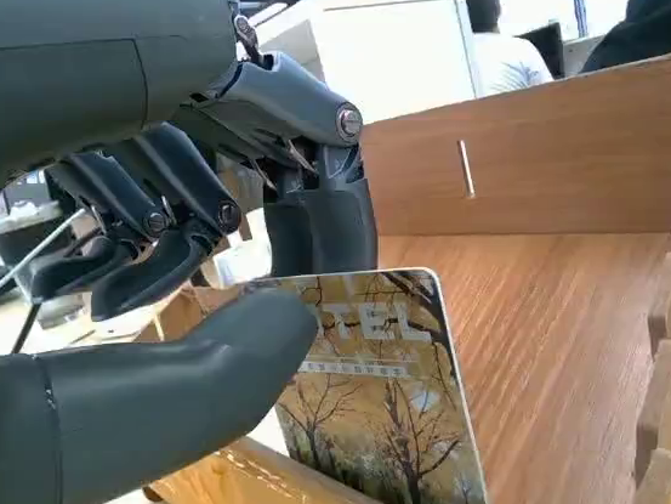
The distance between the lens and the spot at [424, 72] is 19.0 inches.
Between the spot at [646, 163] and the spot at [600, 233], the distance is 1.3 inches.
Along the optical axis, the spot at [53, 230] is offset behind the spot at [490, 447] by 18.5 inches.
